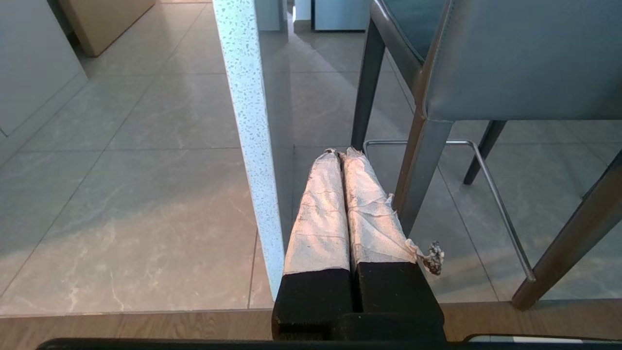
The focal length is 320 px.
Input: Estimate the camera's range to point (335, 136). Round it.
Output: roughly 119 cm
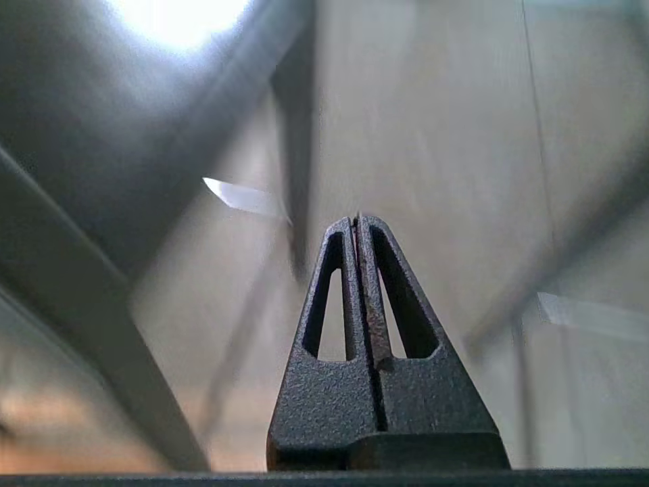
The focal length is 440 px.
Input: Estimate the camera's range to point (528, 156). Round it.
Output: roughly 115 cm
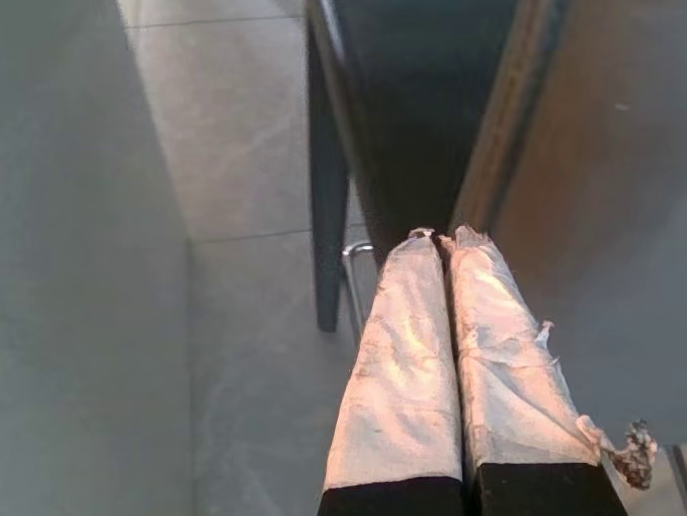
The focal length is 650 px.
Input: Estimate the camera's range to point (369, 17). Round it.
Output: roughly 40 cm
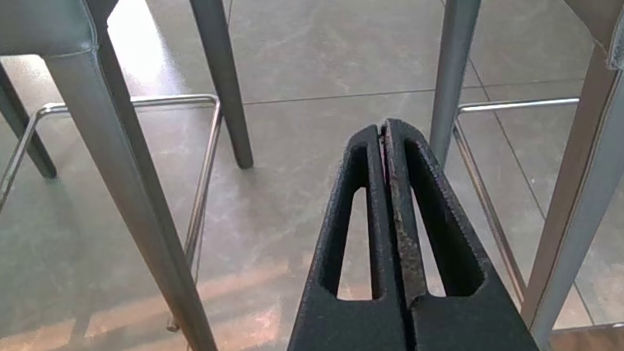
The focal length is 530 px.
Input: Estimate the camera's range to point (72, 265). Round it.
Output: roughly 90 cm
